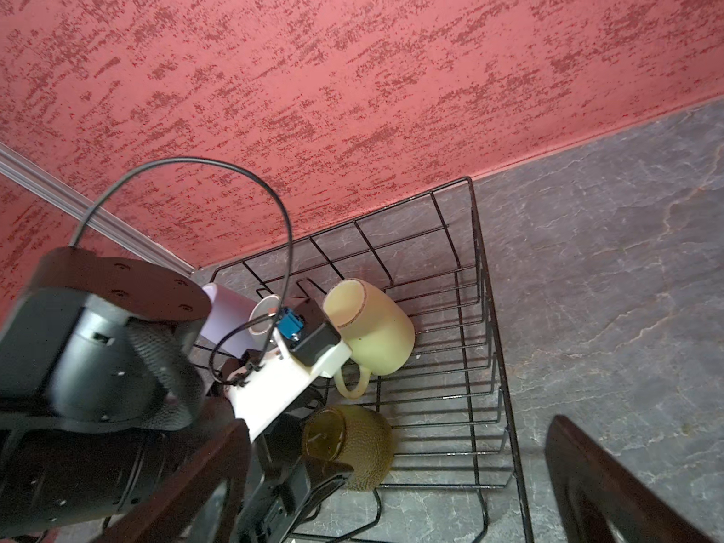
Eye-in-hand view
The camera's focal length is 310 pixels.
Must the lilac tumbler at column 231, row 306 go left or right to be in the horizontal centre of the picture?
Right.
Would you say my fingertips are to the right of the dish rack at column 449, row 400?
No.
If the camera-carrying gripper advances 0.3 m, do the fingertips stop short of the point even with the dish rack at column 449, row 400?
No.
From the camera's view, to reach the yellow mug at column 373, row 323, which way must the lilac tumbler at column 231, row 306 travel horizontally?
Right.
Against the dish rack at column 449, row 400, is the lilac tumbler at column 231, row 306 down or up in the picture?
Up.
